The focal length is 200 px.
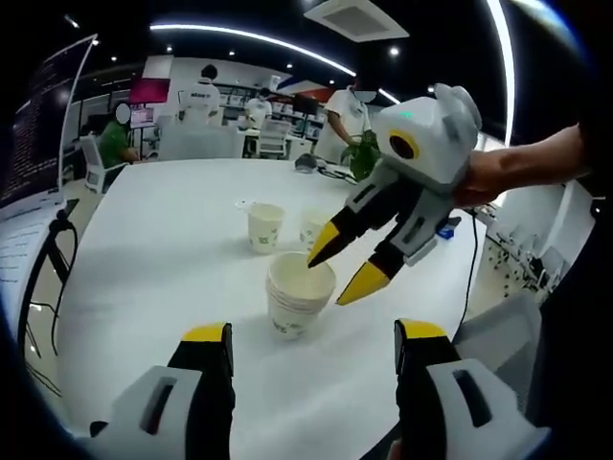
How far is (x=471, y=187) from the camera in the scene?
0.517 feet

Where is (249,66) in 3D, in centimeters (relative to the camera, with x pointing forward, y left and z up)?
(360.1, 154.2, 409.6)

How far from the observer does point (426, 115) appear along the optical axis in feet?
0.370

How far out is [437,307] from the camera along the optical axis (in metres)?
0.368

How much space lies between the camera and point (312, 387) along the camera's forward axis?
7.80 inches

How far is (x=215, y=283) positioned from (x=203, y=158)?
2.971 feet

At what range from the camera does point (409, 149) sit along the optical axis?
0.441ft

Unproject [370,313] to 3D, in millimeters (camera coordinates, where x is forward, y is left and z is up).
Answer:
(329, -104, -145)

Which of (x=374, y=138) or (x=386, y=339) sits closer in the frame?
(x=386, y=339)

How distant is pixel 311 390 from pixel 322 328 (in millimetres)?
104

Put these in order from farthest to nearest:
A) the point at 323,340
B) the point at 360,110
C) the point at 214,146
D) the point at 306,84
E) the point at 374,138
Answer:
the point at 306,84
the point at 360,110
the point at 214,146
the point at 374,138
the point at 323,340

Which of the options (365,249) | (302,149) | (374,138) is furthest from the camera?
(302,149)

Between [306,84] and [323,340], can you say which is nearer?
[323,340]

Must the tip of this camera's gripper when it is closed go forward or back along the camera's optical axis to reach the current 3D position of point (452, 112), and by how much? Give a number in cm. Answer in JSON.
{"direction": "back", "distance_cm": 2.2}

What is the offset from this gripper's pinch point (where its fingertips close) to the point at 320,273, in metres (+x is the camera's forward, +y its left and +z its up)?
(0.114, -0.013, 0.001)

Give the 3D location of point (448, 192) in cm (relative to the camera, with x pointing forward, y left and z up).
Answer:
(14.6, -12.0, 3.5)

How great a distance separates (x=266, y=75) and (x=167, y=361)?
19.179 feet

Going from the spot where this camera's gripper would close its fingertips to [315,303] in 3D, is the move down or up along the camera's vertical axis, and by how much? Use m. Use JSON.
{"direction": "down", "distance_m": 0.024}

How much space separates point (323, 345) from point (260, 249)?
22.4 centimetres

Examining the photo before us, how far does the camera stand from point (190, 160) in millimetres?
895

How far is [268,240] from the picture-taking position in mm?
385

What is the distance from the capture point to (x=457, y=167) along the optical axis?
12.5 cm

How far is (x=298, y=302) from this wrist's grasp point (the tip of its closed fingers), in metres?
0.077

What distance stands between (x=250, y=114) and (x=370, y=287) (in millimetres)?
3953

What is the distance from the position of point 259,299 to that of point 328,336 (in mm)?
123

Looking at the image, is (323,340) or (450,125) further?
(323,340)

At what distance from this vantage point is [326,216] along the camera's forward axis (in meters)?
0.431
